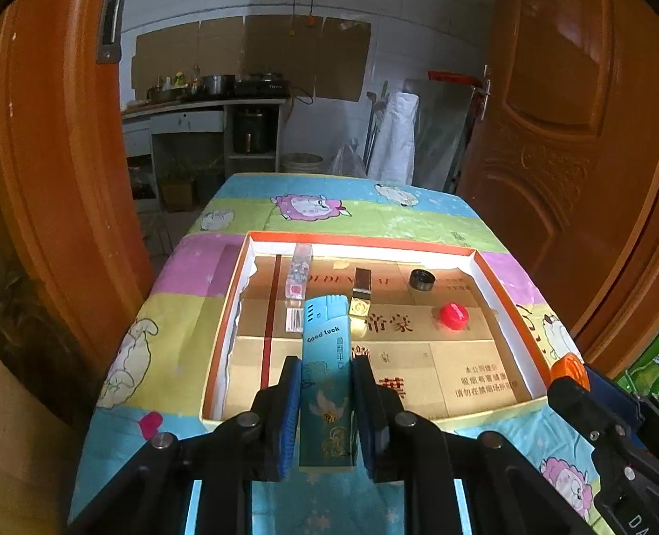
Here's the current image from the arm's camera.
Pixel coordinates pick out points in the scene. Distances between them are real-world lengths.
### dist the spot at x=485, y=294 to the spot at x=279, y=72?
~207 cm

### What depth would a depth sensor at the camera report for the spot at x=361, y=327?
~26 cm

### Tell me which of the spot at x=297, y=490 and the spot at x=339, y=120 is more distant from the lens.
the spot at x=339, y=120

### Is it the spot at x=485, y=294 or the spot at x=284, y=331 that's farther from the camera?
the spot at x=485, y=294

